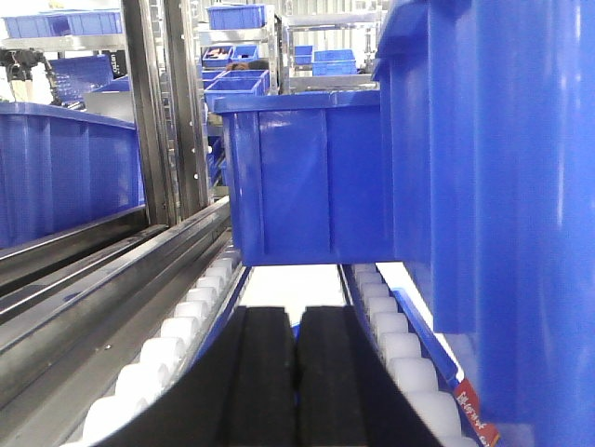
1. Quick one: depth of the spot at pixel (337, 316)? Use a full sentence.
Measured from the camera, the spot at pixel (337, 316) is 10.2 cm away.
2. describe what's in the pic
A low view along rows of white rollers with large blue plastic bins ahead and to the sides, metal posts on the left, shelving with more blue bins behind, and dark gripper fingers at the bottom.
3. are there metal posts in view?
Yes, upright metal posts stand on the left side.
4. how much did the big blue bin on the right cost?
Can't tell its price from the photo.
